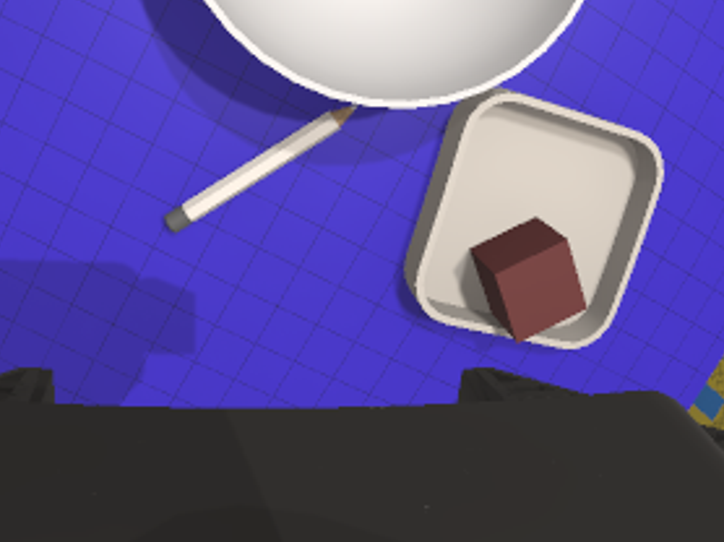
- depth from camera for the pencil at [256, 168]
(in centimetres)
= 39.6
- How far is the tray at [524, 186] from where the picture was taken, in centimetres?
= 43.4
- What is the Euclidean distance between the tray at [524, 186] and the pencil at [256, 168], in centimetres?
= 14.2
